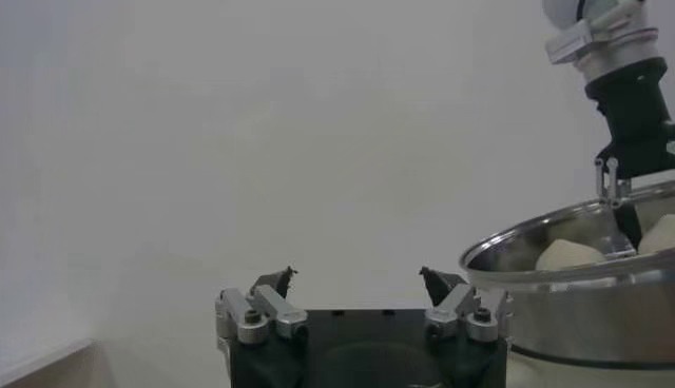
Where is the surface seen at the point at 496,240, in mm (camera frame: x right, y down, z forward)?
(200, 58, 440)

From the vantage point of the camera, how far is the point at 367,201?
664 mm

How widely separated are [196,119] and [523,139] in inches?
24.89

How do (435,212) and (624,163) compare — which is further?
(435,212)

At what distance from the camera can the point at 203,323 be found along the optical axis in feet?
2.19

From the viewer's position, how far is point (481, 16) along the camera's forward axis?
668 mm

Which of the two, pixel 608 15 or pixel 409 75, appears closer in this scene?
pixel 608 15

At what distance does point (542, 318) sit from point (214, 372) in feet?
2.04

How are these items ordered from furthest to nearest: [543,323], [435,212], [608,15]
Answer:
1. [435,212]
2. [608,15]
3. [543,323]

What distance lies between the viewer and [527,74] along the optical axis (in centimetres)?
66.9

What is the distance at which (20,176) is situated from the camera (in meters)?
0.67

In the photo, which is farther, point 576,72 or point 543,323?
point 576,72

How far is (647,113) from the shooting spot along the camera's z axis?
1.108ft

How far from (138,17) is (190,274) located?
50.9 centimetres

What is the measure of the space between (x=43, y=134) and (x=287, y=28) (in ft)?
1.70

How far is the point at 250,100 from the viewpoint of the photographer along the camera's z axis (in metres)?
0.67

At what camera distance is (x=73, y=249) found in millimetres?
669

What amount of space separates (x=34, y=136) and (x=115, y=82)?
19.1 centimetres

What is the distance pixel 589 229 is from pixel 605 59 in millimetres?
206

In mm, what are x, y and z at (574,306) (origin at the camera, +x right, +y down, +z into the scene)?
(168, 79, 246)

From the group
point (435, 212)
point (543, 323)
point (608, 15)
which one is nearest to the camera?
point (543, 323)

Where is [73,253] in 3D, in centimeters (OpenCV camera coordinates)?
(-51.9, 11.3, 66.9)

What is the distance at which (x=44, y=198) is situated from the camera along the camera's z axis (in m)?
0.67
